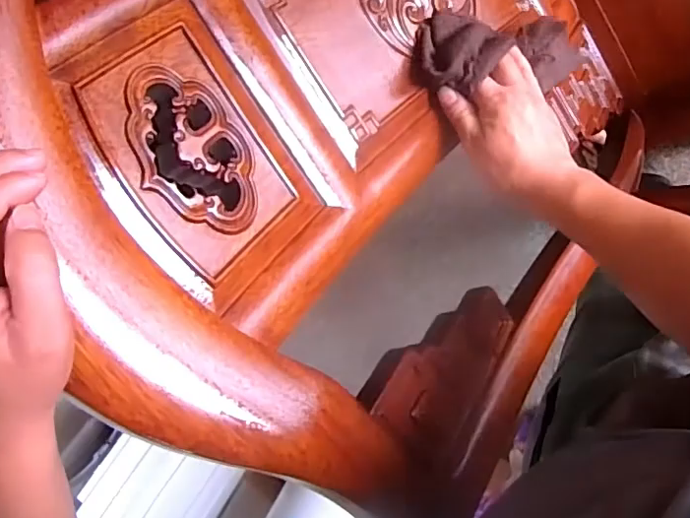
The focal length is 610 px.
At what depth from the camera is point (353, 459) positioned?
1.213 ft

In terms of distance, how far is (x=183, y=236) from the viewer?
35.0cm

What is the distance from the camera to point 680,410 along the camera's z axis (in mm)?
388

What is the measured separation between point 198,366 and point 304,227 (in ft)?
0.42

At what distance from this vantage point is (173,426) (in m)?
0.32

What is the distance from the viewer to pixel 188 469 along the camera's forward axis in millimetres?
2130

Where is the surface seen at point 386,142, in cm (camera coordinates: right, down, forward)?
(3.2, -9.1, 47.3)

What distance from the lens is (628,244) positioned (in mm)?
385

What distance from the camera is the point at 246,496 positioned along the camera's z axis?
88.67 inches

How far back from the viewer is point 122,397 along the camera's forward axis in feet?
1.00

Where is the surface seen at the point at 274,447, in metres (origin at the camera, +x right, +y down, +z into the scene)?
(-0.044, 0.109, 0.341)

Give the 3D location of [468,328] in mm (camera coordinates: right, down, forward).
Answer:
(98, 56, 480)

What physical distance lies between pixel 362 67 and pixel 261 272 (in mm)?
187

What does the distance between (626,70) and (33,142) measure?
0.69 metres

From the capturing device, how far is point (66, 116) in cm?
30.7
